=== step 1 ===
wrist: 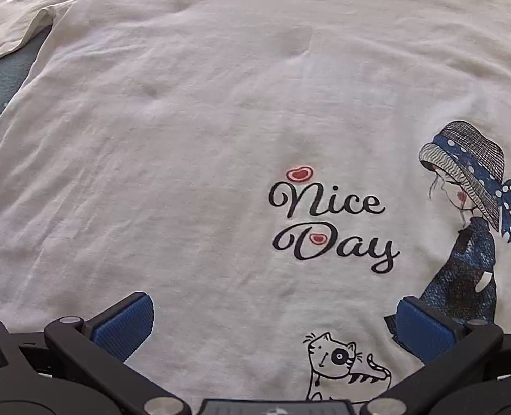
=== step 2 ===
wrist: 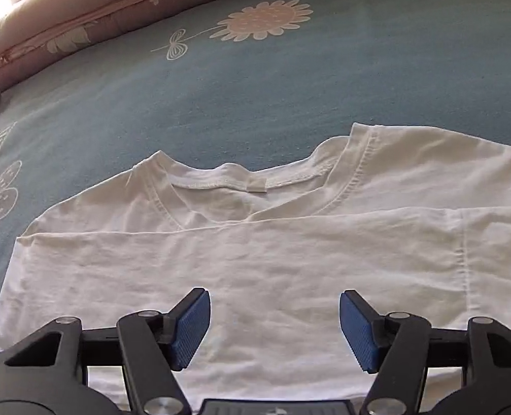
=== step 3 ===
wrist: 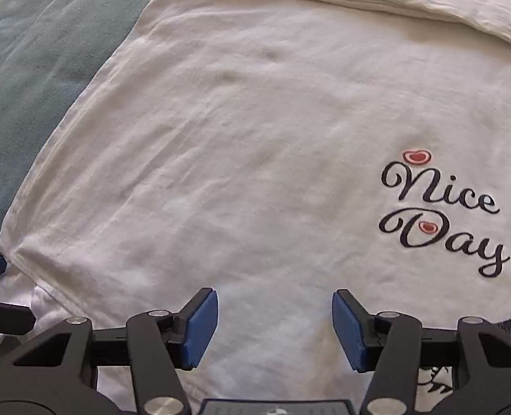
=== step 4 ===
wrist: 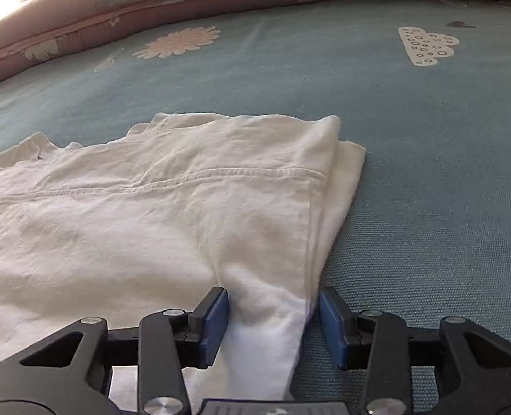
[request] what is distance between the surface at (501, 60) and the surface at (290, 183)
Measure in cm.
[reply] 28.1 cm
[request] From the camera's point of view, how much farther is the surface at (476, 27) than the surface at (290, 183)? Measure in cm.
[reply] 19.0 cm
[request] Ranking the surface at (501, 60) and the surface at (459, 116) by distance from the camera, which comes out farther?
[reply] the surface at (501, 60)
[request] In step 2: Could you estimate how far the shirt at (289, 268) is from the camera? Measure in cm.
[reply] 22.7 cm
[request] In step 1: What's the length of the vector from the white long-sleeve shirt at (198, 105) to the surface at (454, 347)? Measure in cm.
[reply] 20.9 cm
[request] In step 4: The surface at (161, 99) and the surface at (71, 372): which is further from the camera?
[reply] the surface at (161, 99)
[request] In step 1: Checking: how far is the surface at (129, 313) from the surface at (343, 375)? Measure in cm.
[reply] 11.1 cm
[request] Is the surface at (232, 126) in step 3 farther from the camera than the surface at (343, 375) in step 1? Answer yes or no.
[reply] yes
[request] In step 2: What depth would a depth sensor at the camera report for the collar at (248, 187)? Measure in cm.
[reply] 28.0 cm
